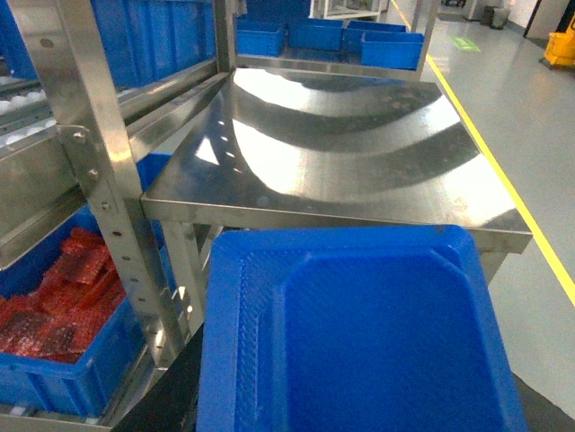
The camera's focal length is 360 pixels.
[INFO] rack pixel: (x=81, y=163)
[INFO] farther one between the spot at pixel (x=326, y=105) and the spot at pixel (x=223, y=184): The spot at pixel (x=326, y=105).
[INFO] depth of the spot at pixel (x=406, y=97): 0.87 m.
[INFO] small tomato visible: No.
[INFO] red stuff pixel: (x=62, y=298)
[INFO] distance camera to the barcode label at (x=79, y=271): Not in the image.
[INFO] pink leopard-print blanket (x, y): No pink leopard-print blanket in this image.
